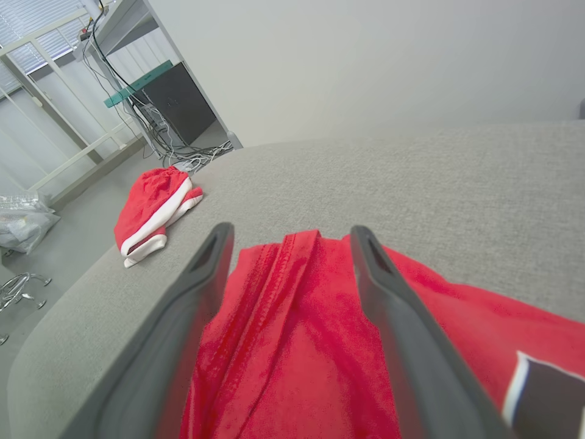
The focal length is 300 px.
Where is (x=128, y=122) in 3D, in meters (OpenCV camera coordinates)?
(-1.547, -0.915, 2.770)

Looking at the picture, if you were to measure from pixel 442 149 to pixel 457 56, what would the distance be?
0.312 metres

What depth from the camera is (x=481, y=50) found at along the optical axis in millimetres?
447

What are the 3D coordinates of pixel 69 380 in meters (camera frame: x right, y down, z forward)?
(-0.212, 0.153, 0.275)

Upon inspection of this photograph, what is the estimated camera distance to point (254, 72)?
77.8cm

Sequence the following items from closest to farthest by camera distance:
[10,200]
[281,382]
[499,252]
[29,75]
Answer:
1. [281,382]
2. [499,252]
3. [10,200]
4. [29,75]

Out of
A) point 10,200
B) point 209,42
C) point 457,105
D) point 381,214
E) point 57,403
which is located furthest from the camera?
point 10,200

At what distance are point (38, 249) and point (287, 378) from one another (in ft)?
8.203

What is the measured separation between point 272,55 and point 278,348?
2.374ft

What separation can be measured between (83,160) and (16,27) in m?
1.109

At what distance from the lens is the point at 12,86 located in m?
2.266

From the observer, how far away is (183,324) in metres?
0.068

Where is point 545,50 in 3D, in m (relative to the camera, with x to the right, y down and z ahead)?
(0.362, -0.241, 0.400)

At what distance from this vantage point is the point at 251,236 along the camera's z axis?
0.292 meters

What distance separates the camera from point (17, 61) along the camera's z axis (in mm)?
2247

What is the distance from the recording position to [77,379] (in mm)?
269

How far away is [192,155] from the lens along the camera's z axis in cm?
182.1

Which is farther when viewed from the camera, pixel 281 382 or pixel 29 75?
pixel 29 75

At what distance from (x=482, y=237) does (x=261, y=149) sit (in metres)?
0.404

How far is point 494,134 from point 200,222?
1.081 feet

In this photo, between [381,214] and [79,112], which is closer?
[381,214]

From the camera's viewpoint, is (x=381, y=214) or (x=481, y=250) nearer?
(x=481, y=250)

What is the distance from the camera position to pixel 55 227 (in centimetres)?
216.4
